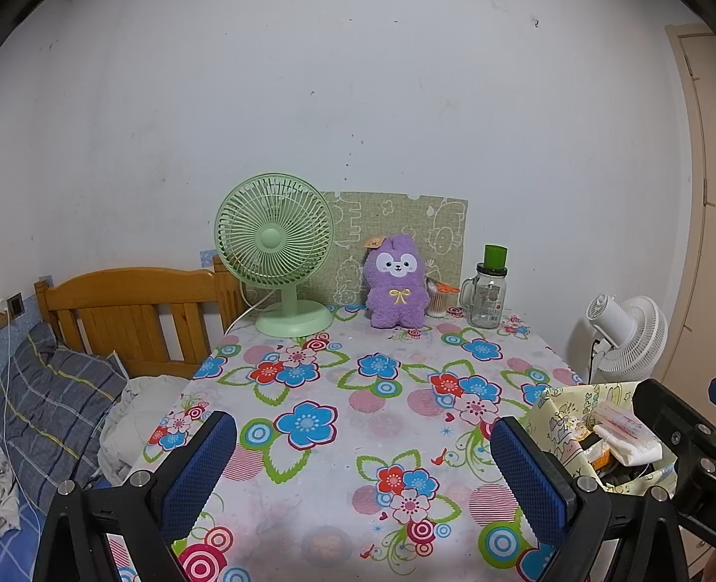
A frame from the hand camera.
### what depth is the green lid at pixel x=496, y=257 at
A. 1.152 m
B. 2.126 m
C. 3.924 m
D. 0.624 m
D

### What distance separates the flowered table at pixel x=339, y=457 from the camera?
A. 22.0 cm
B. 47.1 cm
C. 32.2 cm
C

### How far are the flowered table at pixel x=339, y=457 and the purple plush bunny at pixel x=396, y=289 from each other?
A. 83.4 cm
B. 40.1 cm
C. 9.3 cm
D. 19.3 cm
B

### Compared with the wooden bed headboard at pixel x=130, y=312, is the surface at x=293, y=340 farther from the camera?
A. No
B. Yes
A

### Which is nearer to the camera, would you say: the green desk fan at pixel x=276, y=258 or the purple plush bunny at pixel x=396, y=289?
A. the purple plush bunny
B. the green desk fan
B

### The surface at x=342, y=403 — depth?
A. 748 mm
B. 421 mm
B

